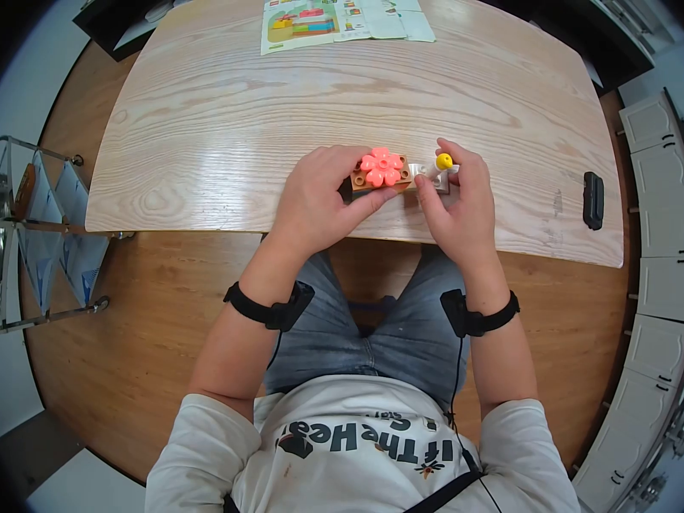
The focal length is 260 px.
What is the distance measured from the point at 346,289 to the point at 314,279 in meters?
0.619

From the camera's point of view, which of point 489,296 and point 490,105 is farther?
point 490,105

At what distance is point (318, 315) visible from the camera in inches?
18.88

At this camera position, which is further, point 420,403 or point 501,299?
point 420,403

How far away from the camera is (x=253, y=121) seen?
318 mm

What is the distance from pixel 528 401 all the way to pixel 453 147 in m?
0.339

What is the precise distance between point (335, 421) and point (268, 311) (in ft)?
0.495

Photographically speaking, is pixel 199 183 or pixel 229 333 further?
pixel 199 183

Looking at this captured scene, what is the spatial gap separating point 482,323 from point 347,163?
0.246 metres

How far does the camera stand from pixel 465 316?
0.317 metres

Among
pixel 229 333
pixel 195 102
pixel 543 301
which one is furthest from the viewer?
pixel 543 301

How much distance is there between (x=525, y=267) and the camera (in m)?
1.058

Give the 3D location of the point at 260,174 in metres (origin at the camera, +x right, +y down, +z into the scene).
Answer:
(-0.106, -0.107, 0.319)

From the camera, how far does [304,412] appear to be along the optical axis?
0.302m

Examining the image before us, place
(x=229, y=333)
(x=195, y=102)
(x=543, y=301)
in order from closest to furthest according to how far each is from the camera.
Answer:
(x=229, y=333) < (x=195, y=102) < (x=543, y=301)

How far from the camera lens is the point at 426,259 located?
574 mm

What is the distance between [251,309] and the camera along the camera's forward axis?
10.83 inches

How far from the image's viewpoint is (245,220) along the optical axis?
1.048 ft

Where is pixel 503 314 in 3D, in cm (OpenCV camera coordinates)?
(19.9, 7.0, 27.6)

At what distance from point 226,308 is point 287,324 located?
9.1 cm

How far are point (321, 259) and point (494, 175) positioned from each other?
0.363m

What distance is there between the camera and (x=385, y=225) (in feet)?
1.035

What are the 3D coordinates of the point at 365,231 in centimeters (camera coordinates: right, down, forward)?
(2.8, -3.0, 31.6)
